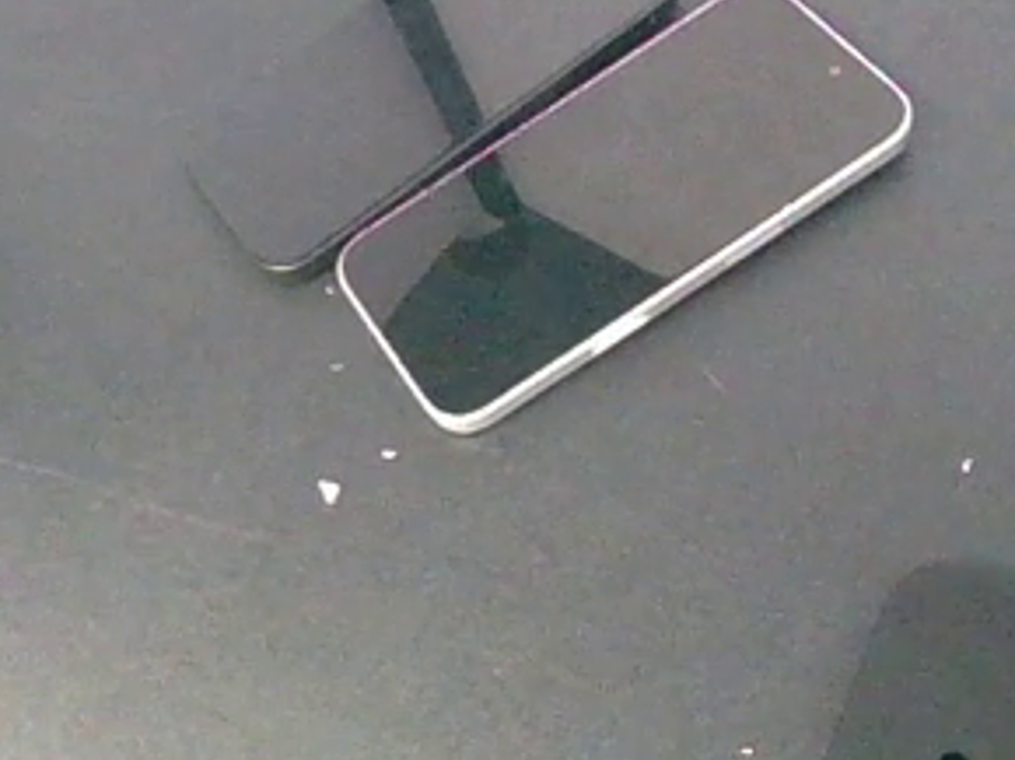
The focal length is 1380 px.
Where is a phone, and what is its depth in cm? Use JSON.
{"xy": [747, 113], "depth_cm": 36.2}
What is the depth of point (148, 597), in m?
0.36
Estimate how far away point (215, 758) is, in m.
0.33
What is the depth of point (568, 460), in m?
0.34
